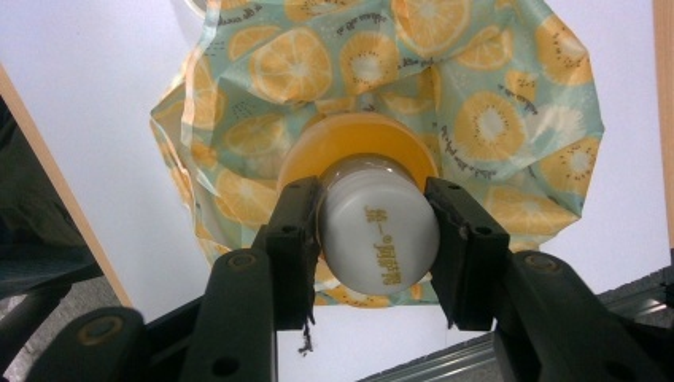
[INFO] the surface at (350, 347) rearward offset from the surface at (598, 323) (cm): 28.0
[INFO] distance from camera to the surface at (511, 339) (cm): 7.1
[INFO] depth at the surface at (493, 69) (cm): 23.3
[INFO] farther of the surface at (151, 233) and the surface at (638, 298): surface at (638, 298)
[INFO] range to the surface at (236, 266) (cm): 7.0
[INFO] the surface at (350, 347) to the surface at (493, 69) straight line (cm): 27.2
